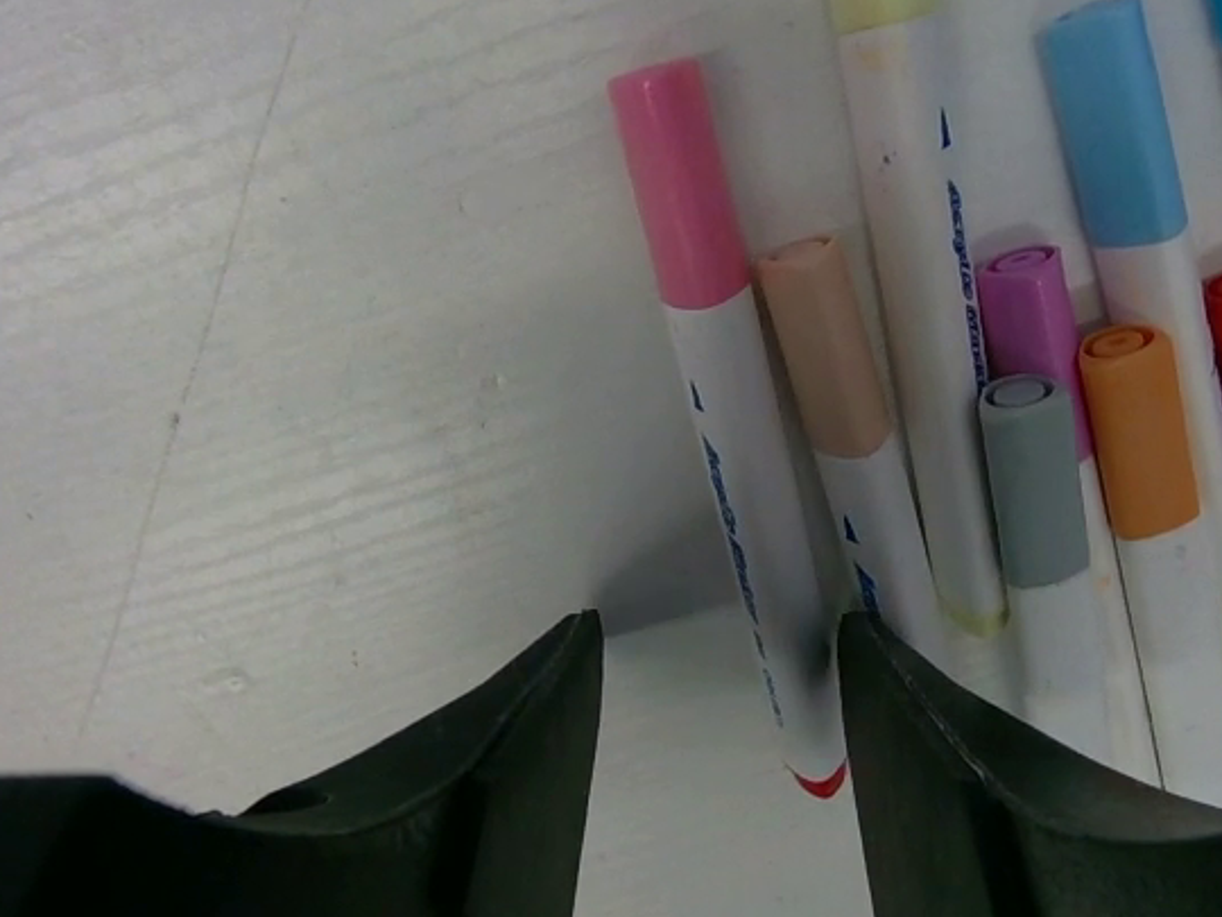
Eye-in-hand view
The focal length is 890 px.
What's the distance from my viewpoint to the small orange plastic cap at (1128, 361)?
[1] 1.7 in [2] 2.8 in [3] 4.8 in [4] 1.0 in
[3] 4.8 in
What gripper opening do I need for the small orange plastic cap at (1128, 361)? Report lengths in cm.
1.3 cm
